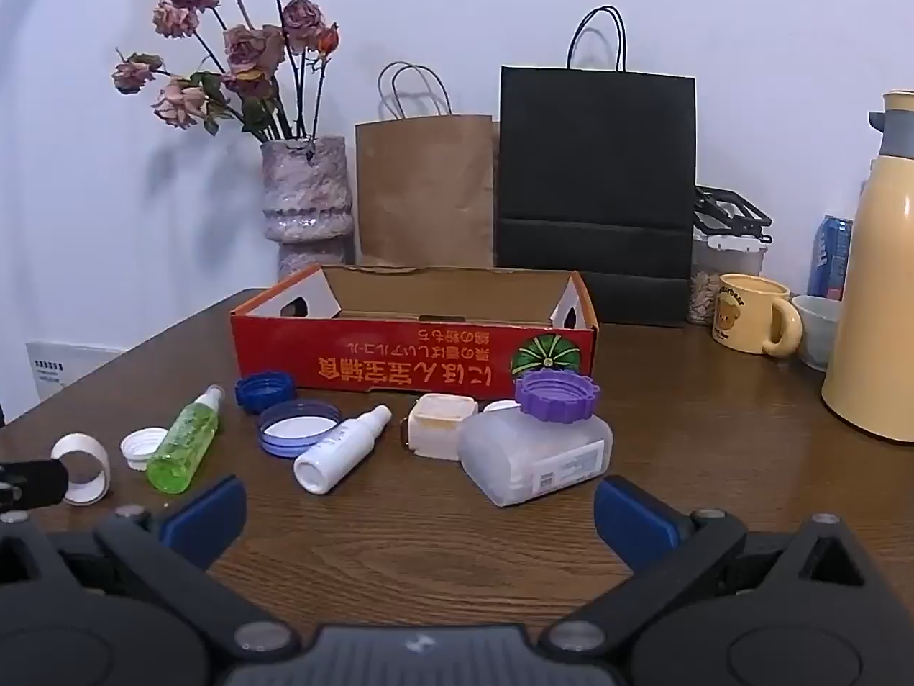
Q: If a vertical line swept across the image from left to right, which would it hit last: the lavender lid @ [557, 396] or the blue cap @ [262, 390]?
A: the lavender lid
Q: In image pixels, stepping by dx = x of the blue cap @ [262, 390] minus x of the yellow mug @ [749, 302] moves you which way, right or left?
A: left
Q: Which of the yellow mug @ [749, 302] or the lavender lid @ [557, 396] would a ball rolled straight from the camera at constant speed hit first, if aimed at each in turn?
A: the lavender lid
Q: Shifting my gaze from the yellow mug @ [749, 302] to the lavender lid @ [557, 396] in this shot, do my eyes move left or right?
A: left
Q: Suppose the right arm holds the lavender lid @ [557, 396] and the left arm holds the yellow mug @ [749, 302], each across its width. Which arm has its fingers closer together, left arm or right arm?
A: right arm
